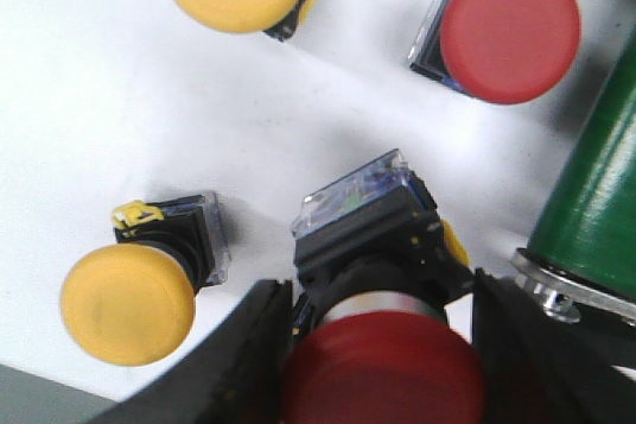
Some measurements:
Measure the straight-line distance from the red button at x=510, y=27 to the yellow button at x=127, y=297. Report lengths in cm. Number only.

13.3

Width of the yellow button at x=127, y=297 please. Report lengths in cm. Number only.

3.8

